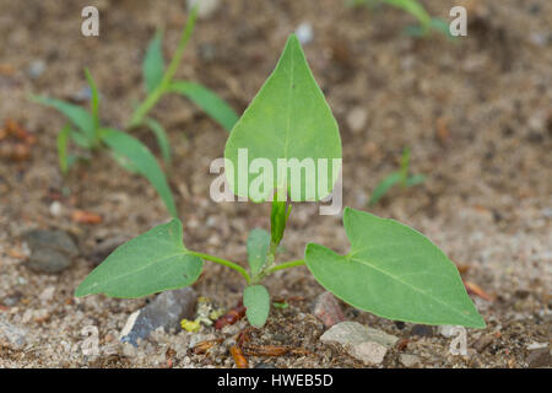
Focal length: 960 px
[request] Pick the nearer of the grass blade at x=140, y=162 and the gray stone at x=361, y=340.
[a] the grass blade
[b] the gray stone
[reply] [b]
[request] Pick the nearer of the young plant at x=351, y=278 and the plant stem at x=167, y=74.
[a] the young plant
[b] the plant stem
[reply] [a]
[request] Can you tell how much farther the camera is from the spot at x=521, y=146 than from the pebble at x=160, y=315?
[a] 4.1 in
[b] 2.4 in
[reply] [b]
[request] Estimate the distance from the camera to the green leaf at x=393, y=274.
[a] 5.8 in
[b] 4.1 in
[c] 2.9 in
[reply] [a]
[request] is the camera less than 10 in away from the spot at x=253, y=144
[a] Yes
[b] No
[reply] [a]
[request] I need to know if the spot at x=155, y=240 is closer than 10 in to the camera.
[a] No
[b] Yes
[reply] [b]
[request] What is the direct line distance between the green leaf at x=393, y=274 and the pebble at x=160, y=315?
[a] 0.8 in
[b] 1.6 in
[c] 3.1 in
[d] 0.4 in
[reply] [b]
